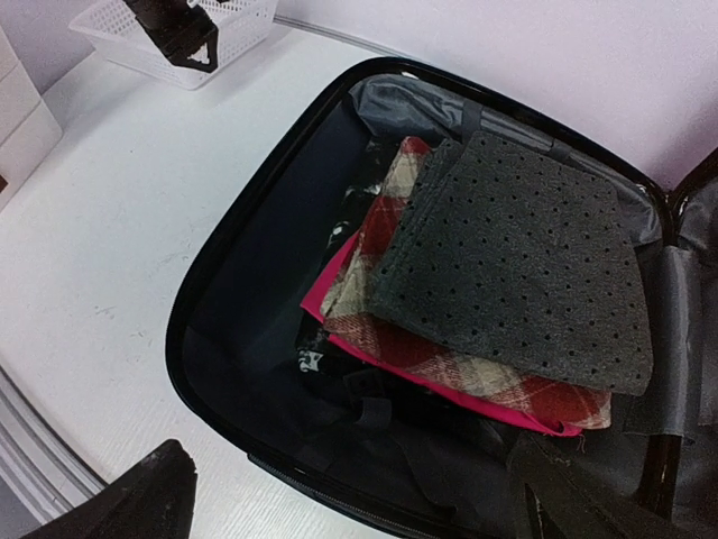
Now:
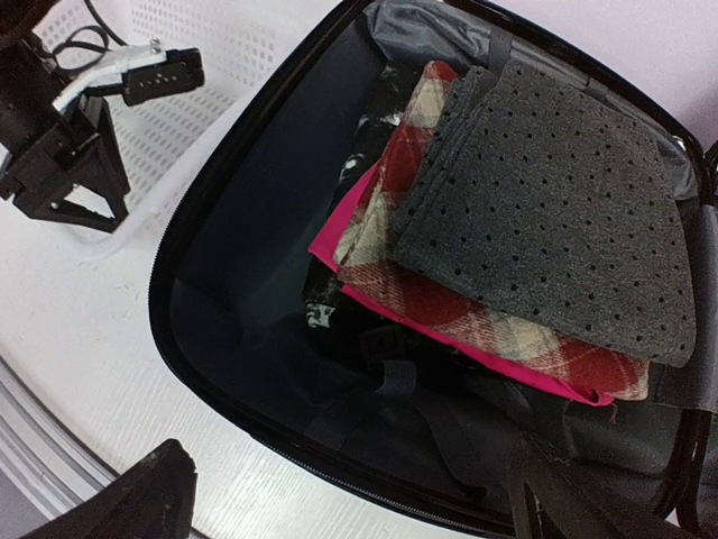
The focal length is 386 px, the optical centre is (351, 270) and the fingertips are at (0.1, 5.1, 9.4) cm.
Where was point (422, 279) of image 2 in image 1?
[394, 327]
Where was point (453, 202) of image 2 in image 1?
[420, 261]
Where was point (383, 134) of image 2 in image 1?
[366, 203]
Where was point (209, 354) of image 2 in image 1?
[215, 390]
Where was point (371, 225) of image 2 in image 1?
[351, 283]
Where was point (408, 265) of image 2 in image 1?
[382, 316]
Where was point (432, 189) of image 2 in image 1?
[401, 251]
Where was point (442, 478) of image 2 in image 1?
[416, 499]
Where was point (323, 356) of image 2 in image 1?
[313, 395]
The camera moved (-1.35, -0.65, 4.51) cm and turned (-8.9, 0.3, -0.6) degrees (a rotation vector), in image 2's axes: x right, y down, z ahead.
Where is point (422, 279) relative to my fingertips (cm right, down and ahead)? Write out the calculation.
In image 1: (394, 327)
Lens distortion: small
Without the rotation = (394, 327) rotated by (8.9, -0.3, 0.6) degrees = (391, 267)
Shift in x = 391 - 422 = -31 px
Pixels from centre = 391 - 351 = 40 px
Depth = (focal length * move right - pixels from centre * move ahead) / shift = (386 * (-1.35) - 40 * 4.51) / (-31) = (-521.1 - 180.4) / (-31) = -701.5 / (-31) = 22.6 cm
Right of the camera = (x - centre x) * depth / focal length = (422 - 351) * 22.6 / 386 = 4.2 cm
Down from the camera = (y - centre y) * depth / focal length = (279 - 270) * 22.6 / 386 = 0.5 cm
From the fingertips = (right, down, depth) - fingertips = (4.2, 0.5, 22.6) - (0.1, 5.1, 9.4) = (4.1, -4.6, 13.2) cm
Between the fingers? no
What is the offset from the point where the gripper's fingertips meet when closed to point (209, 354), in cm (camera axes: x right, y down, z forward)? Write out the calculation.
In image 1: (215, 390)
Lens distortion: too large to triangulate
Estimated depth ≈ 21.7 cm
Right of the camera ≈ -8.5 cm
Down from the camera ≈ 5.0 cm
From the fingertips = (right, down, depth) - fingertips = (-8.5, 5.0, 21.7) - (0.1, 5.1, 9.4) = (-8.6, -0.1, 12.3) cm
Between the fingers? no
